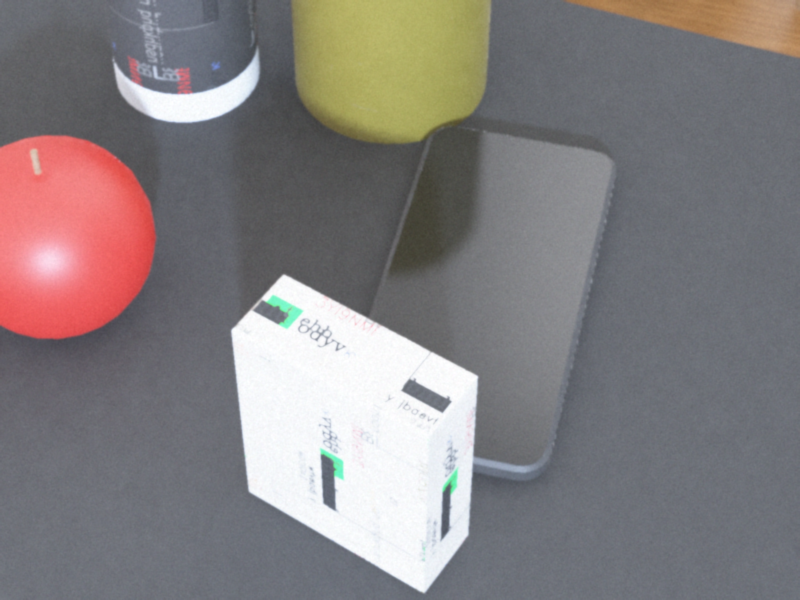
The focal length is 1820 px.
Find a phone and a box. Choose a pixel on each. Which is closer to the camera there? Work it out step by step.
Phone: pixel (500, 279), depth ≈ 67.7 cm
Box: pixel (356, 430), depth ≈ 55.3 cm
Compare the depths: 55.3 < 67.7
Closer: box
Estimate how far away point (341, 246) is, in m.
0.70
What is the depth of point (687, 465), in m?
0.63
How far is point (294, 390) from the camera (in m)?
0.56
